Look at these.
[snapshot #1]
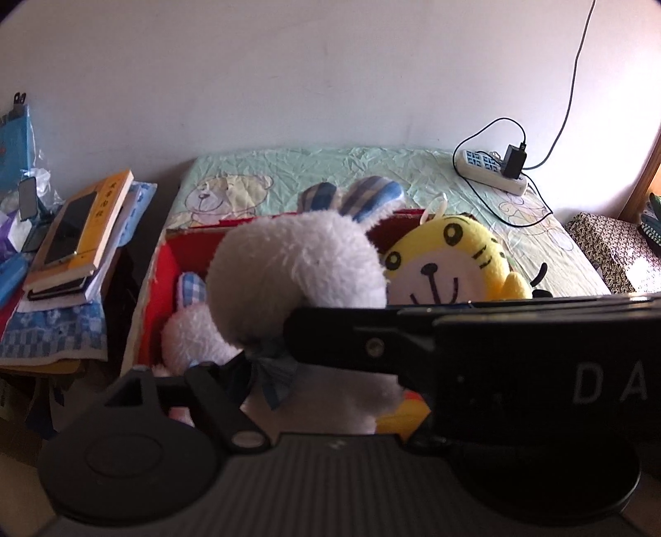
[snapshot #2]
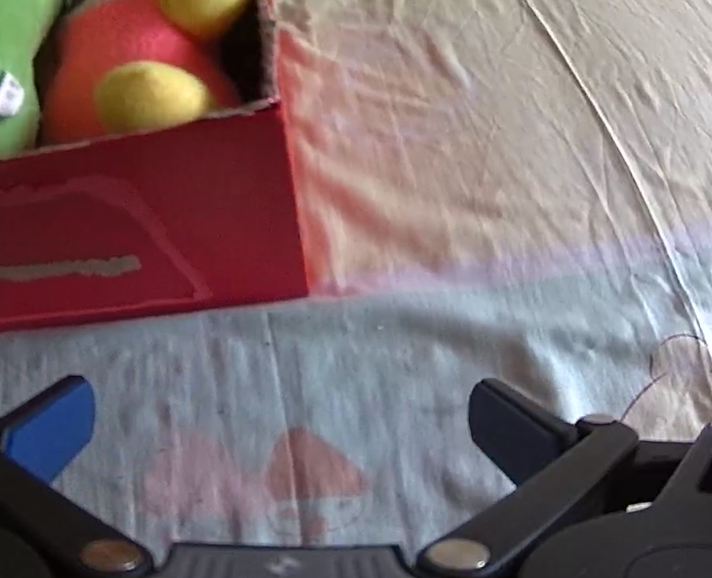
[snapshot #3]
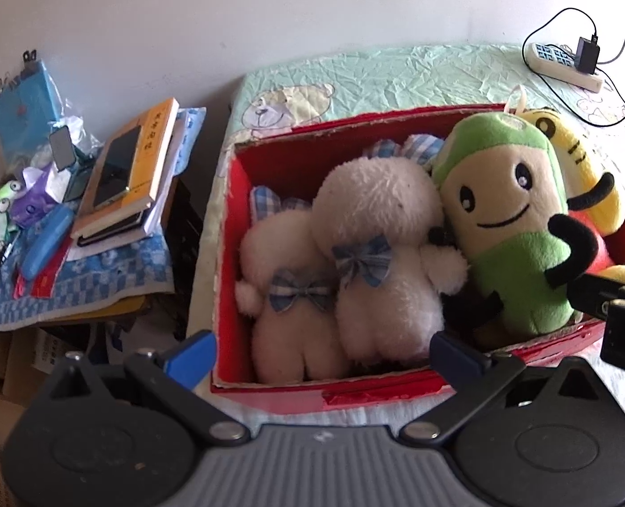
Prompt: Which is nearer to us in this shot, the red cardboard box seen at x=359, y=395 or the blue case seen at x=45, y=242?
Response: Should be the red cardboard box.

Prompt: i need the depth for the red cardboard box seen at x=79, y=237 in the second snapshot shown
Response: Estimated at 19.9 centimetres.

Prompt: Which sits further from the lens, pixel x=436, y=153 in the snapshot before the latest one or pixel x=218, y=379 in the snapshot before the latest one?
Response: Pixel x=436, y=153 in the snapshot before the latest one is further away.

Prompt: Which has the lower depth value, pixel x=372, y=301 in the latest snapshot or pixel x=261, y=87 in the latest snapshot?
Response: That would be pixel x=372, y=301 in the latest snapshot.

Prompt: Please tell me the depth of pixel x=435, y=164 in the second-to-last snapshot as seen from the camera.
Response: It's about 31.1 centimetres away.

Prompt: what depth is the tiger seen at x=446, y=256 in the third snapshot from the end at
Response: The tiger seen at x=446, y=256 in the third snapshot from the end sits about 21.8 centimetres away.

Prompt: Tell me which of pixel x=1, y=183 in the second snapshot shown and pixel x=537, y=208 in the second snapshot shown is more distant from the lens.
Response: I'd go with pixel x=537, y=208 in the second snapshot shown.

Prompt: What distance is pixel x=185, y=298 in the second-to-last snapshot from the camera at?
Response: Maybe 25.8 centimetres.

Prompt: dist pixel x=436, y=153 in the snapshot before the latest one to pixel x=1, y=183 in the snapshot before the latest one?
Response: Straight line: 22.3 centimetres.

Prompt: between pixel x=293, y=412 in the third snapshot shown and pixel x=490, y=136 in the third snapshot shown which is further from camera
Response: Pixel x=293, y=412 in the third snapshot shown.

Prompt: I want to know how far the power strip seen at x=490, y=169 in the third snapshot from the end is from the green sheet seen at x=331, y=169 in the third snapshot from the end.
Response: 34.4 centimetres or so.

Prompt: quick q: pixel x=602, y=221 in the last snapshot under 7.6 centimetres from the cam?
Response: no

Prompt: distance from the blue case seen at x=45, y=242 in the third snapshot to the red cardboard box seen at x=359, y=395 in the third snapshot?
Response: approx 57.4 centimetres

